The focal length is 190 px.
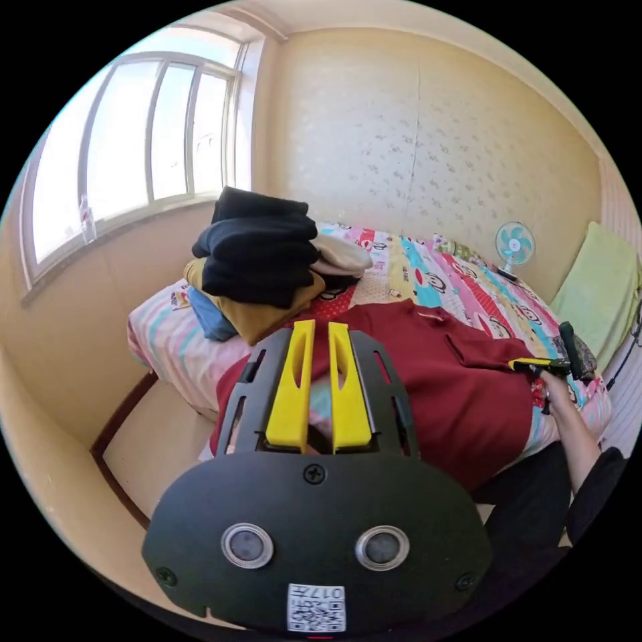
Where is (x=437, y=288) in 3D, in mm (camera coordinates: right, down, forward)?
(551, -190, 809)

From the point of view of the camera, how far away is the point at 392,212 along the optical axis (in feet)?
5.100

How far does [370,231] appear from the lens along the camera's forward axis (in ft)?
5.102

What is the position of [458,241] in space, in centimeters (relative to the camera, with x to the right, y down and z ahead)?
(133.8, -85.5, 148.3)

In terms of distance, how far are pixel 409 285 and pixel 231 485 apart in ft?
2.890

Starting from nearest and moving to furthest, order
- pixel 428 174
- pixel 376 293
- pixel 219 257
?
pixel 219 257 < pixel 376 293 < pixel 428 174

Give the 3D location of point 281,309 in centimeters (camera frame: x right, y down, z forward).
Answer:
(-10.3, -4.2, 44.4)

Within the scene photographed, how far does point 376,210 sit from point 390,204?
14.8 centimetres

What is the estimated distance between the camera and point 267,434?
0.062m

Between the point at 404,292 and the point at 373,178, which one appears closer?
the point at 404,292

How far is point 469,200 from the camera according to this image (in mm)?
1219

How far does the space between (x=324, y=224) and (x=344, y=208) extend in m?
0.292

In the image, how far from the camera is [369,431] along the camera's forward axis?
64 millimetres

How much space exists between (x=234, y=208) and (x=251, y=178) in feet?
4.920

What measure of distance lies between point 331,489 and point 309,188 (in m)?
2.128

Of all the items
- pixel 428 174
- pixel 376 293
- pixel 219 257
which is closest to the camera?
pixel 219 257

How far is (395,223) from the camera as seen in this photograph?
1604 mm

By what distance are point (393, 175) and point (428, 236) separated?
2.216 ft

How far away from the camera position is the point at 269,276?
1.314 ft

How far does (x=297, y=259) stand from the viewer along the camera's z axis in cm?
42.2

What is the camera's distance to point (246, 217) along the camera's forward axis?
0.395 metres

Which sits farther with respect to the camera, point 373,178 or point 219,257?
point 373,178

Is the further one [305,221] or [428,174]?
[428,174]
